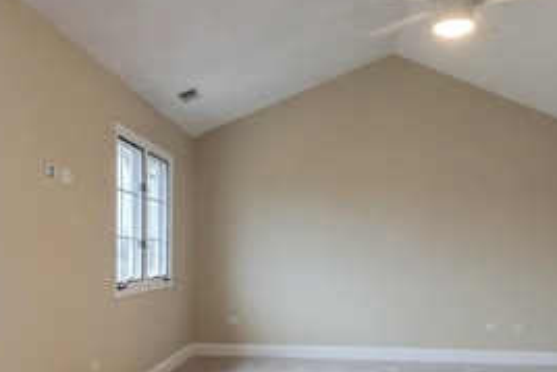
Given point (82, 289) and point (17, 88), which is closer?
point (17, 88)

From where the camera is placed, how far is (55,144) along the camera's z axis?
3.46 meters

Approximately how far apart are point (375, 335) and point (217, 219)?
2.31 meters

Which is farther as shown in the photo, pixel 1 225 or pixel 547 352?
pixel 547 352

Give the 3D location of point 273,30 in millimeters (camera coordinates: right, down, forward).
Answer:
(-36, -1199, 4646)

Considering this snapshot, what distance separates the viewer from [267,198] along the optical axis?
21.6ft

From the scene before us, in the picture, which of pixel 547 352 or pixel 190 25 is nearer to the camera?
pixel 190 25

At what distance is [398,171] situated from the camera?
6.46 meters

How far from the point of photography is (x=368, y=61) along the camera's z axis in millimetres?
6568

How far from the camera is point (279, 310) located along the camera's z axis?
6400 mm

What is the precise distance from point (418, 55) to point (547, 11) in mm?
2060

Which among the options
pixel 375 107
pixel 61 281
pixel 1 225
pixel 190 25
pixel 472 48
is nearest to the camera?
pixel 1 225

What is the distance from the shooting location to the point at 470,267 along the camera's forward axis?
6.21m

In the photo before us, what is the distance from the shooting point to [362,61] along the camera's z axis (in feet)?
21.2

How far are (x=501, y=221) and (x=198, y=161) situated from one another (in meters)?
3.59

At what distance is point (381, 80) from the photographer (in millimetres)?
6639

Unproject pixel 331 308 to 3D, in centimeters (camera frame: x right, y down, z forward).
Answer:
(62, 146, 631)

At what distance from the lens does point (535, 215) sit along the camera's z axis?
20.4ft

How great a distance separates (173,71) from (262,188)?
7.28 ft

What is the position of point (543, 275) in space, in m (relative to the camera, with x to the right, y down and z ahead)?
(3.00, 1.03, 6.11)

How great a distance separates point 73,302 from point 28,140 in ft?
3.59

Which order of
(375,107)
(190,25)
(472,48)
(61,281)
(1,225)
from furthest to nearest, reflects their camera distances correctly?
(375,107), (472,48), (190,25), (61,281), (1,225)

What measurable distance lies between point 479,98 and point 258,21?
3.21 m
